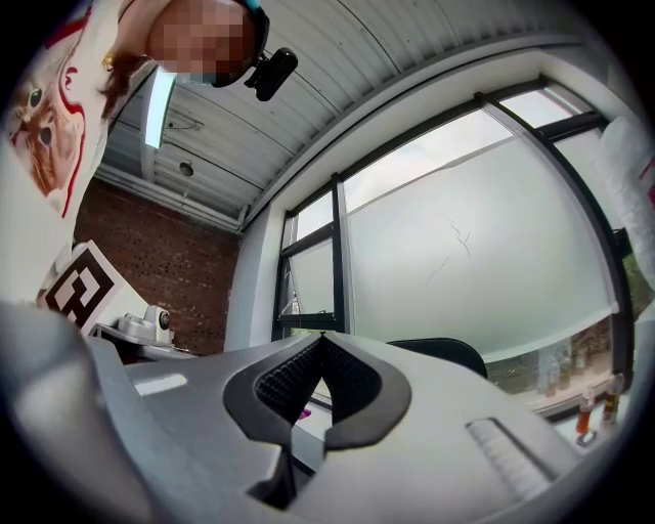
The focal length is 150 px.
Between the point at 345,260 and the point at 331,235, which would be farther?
the point at 331,235

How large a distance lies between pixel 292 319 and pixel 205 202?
238.5 cm

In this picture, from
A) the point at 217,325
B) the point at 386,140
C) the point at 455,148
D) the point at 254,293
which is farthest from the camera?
the point at 217,325

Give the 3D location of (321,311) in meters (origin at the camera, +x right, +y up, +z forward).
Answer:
(-0.042, -0.450, 1.272)

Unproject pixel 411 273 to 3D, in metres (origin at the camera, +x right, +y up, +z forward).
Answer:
(0.494, -0.088, 0.833)

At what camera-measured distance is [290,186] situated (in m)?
1.677

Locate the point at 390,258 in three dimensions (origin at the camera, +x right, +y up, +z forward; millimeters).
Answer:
(411, 1, 960)

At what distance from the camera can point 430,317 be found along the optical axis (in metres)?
0.693

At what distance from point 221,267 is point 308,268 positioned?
5.228 ft

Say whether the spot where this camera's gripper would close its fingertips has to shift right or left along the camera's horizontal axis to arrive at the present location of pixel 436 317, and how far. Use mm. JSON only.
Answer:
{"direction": "right", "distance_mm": 569}

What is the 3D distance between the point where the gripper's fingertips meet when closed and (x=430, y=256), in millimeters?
899

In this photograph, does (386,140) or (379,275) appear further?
(386,140)

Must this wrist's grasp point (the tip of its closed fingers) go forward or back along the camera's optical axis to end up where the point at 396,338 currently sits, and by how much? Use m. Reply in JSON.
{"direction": "forward", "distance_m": 0.674}

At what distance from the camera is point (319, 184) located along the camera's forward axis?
5.520 ft

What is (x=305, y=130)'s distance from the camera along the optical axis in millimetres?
1337

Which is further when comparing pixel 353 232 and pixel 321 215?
pixel 321 215

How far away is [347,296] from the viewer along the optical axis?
1041 mm

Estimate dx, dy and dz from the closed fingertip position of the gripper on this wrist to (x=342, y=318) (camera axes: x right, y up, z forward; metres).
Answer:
(0.108, -0.341, 0.866)

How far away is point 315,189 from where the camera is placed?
1.755 metres

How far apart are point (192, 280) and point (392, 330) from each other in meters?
2.501

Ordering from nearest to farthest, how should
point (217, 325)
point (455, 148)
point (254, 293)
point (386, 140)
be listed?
point (455, 148) → point (386, 140) → point (254, 293) → point (217, 325)

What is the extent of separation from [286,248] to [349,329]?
1.205 meters

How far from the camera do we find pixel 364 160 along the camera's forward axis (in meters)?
1.346

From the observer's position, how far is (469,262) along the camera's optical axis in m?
0.623

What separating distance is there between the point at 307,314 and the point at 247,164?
187.7 centimetres

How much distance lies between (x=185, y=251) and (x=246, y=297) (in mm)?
1289

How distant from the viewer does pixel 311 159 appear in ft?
4.804
